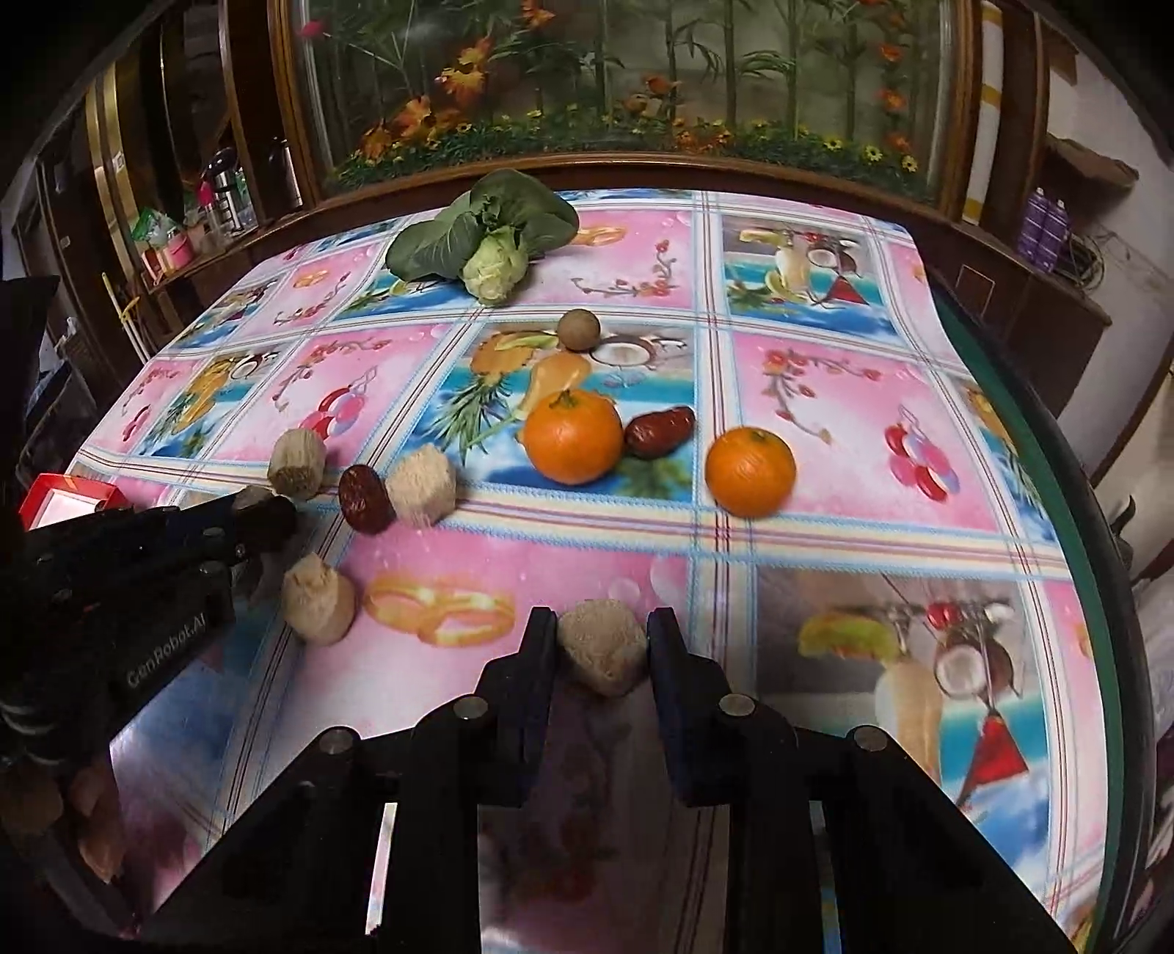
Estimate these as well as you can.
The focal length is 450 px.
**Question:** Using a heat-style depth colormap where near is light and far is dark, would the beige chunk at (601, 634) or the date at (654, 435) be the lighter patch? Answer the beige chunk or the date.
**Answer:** the beige chunk

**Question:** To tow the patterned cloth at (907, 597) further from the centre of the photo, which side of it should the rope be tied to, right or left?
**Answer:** right

